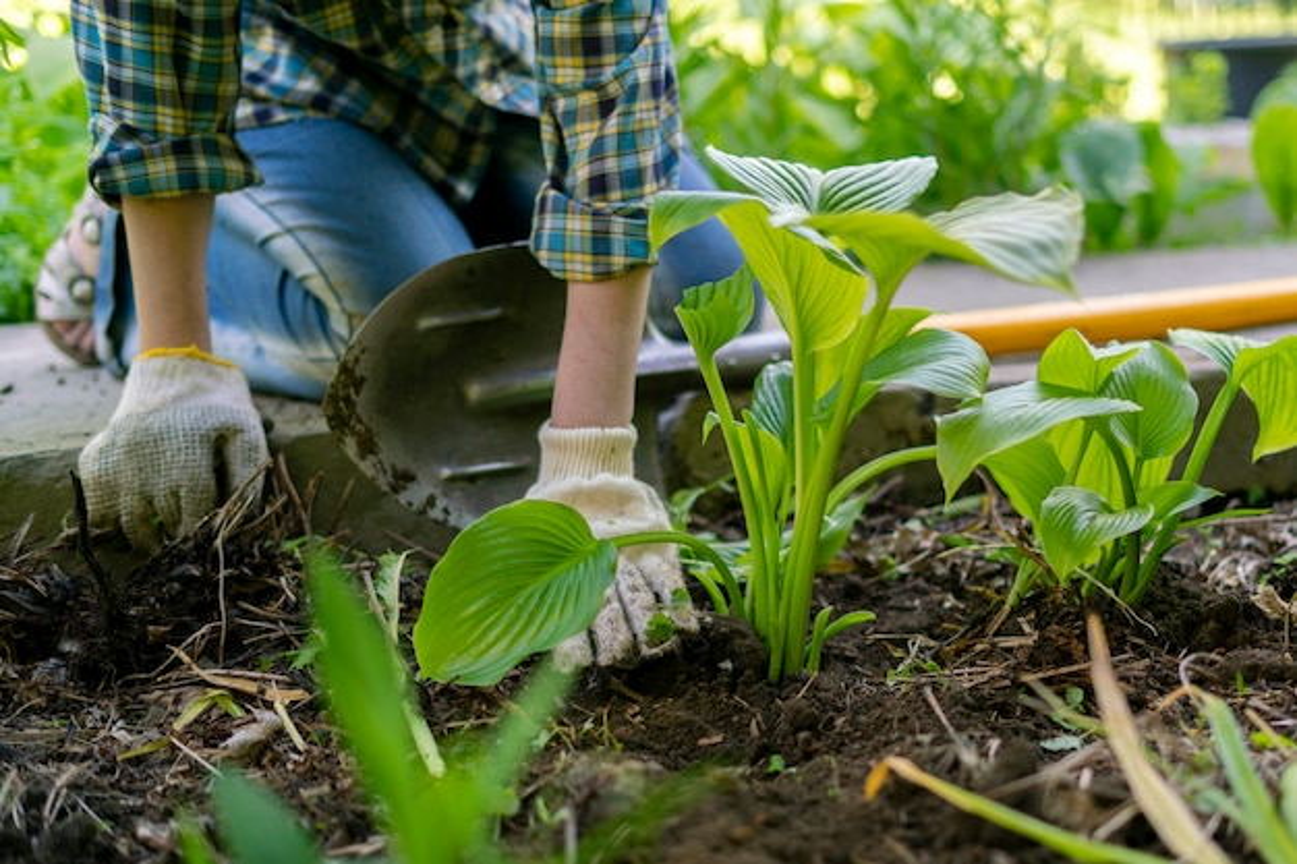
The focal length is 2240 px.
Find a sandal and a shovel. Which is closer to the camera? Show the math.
Sandal: at (71, 284), depth ~ 191.9 cm
Shovel: at (485, 382), depth ~ 172.7 cm
Comparison: 172.7 < 191.9
Closer: shovel
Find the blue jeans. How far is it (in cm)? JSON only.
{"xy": [357, 249], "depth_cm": 182.6}
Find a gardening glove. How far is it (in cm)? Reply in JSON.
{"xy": [616, 514], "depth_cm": 147.9}
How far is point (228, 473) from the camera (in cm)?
160.7
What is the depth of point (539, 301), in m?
1.741
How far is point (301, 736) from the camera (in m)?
1.359
